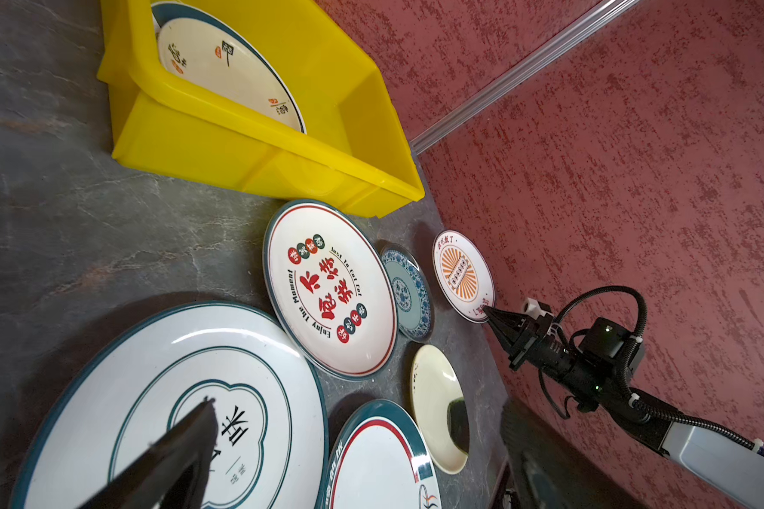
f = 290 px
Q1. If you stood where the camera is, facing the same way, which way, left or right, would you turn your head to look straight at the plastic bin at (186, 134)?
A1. Left.

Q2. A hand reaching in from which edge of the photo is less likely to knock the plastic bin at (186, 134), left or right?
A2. Right.

